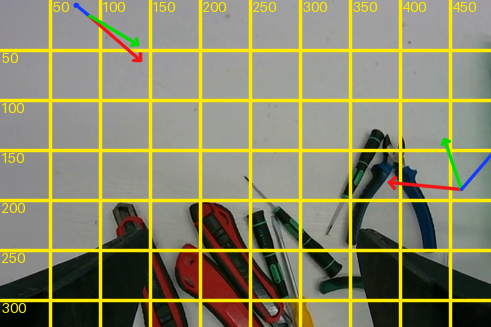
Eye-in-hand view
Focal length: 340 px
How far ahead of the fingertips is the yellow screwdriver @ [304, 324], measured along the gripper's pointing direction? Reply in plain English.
About 0.038 m.

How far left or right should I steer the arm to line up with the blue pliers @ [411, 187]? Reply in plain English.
Something like 0.181 m to the right.

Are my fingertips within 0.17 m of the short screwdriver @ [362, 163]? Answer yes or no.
no

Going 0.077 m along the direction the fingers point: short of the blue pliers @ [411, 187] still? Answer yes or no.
yes

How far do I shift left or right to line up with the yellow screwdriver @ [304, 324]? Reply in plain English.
Estimate: 0.044 m to the right.

